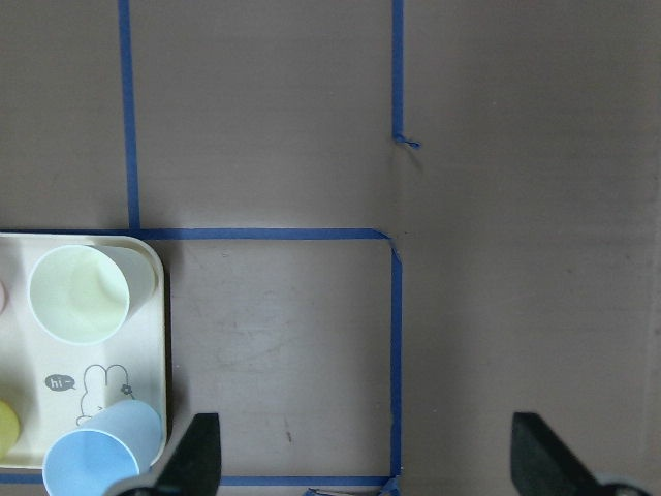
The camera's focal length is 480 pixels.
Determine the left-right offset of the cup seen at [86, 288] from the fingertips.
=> 24.2cm left, roughly.
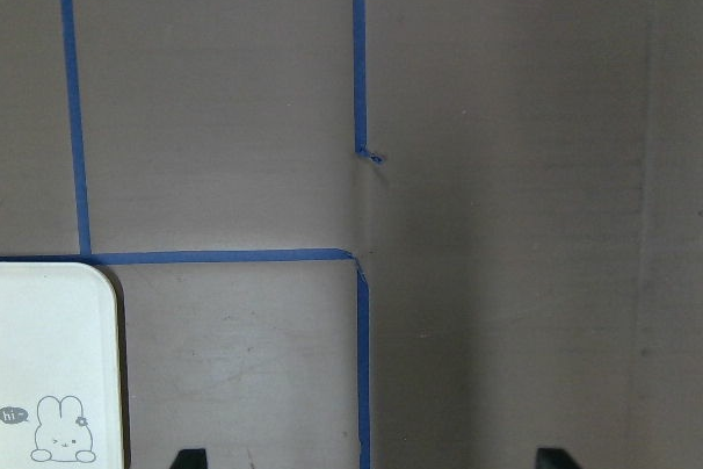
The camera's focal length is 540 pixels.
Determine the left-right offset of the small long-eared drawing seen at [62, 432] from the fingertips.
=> 26.1cm left, roughly.
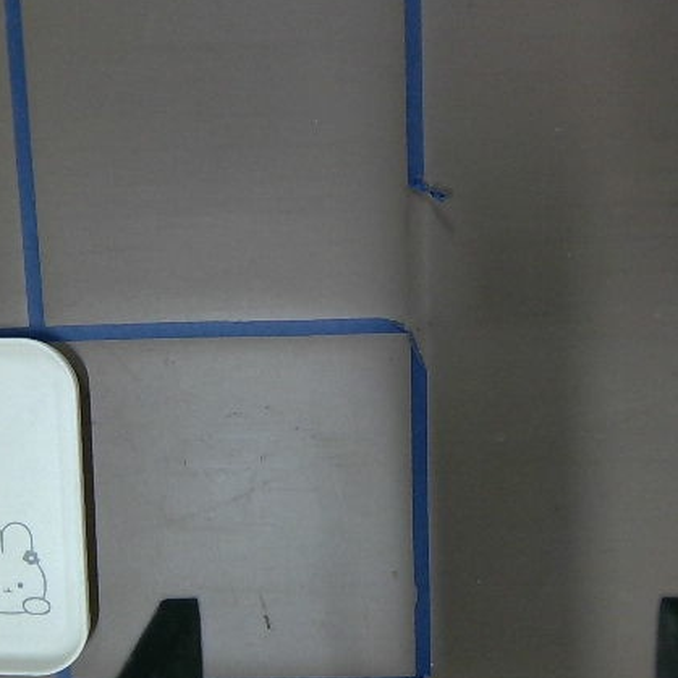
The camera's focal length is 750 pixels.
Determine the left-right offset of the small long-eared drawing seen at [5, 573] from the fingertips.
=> 25.8cm left, roughly.
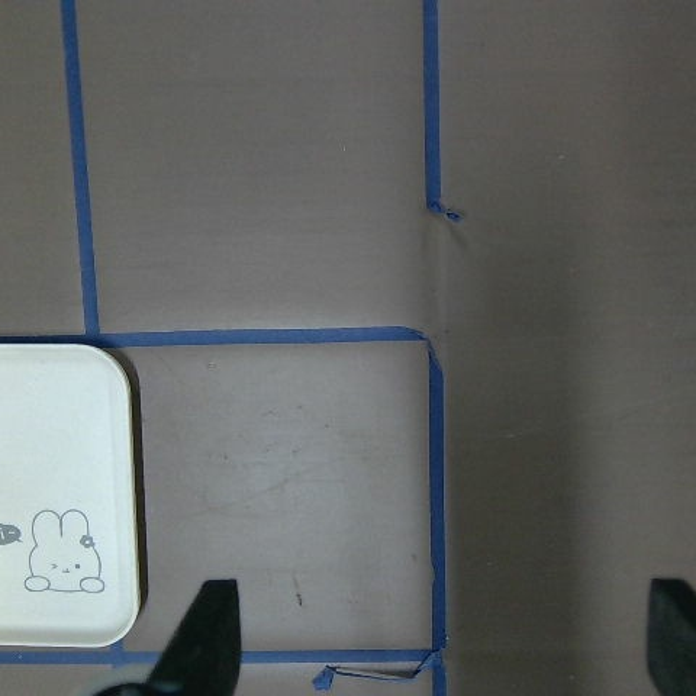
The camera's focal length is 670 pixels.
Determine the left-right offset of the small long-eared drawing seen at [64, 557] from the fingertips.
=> 25.8cm left, roughly.
